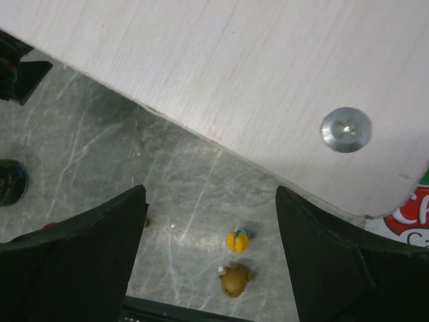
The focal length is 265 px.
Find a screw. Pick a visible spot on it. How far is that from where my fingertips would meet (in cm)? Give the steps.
Where the fingertips would meet: at (210, 192), depth ~ 14.9 cm
Screw: at (345, 129), depth ~ 6.6 cm
Forward = object depth - fingertip depth = 6.6 - 14.9 = -8.3 cm
Right of the fingertips ~ 3.7 cm
Down from the fingertips ~ -2.6 cm
Distance = sqrt(forward**2 + right**2 + down**2) = sqrt((-8.3)**2 + 3.7**2 + (-2.6)**2) = 9.5 cm
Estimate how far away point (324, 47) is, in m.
0.070
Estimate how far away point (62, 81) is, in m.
0.541
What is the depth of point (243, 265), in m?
0.416
